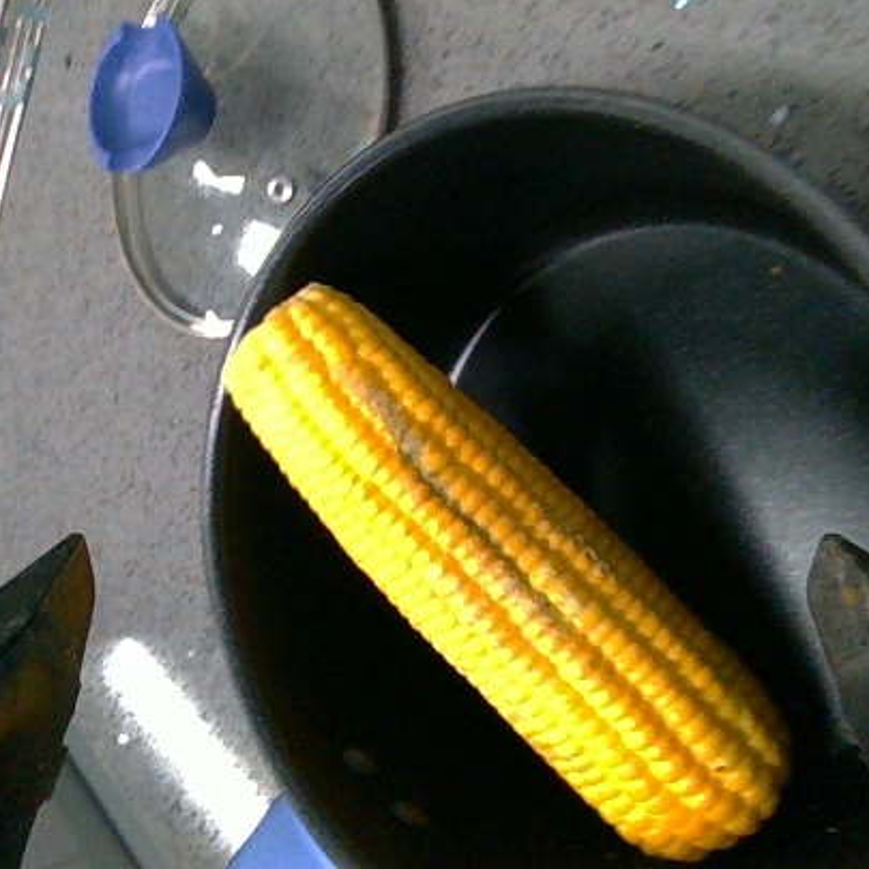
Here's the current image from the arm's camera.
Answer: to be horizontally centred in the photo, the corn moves left.
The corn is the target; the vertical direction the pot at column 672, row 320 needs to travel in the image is down.
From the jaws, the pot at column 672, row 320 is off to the right as seen in the photo.
